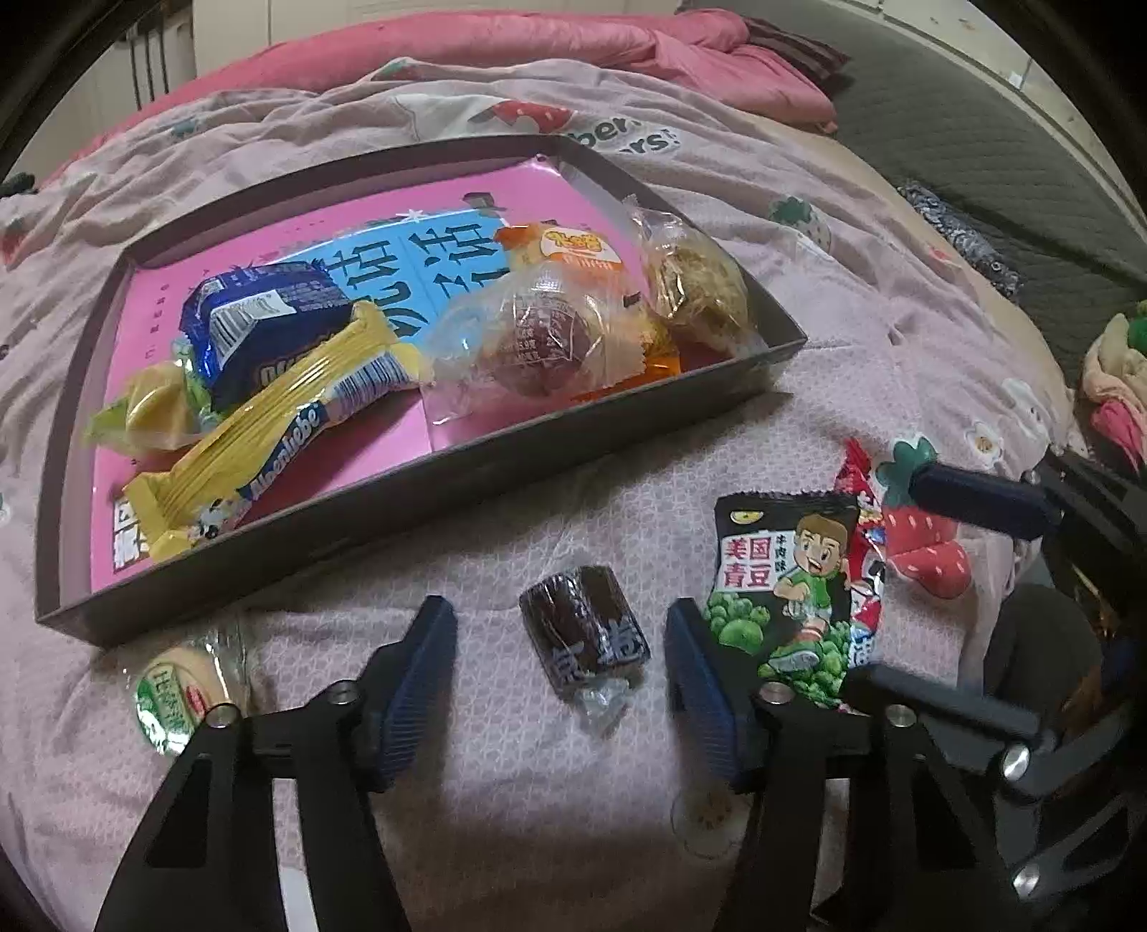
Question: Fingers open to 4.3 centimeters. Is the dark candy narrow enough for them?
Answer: yep

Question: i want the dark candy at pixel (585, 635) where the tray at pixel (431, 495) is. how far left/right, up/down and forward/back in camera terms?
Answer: left 4.1 centimeters; up 3.5 centimeters; forward 1.0 centimeters

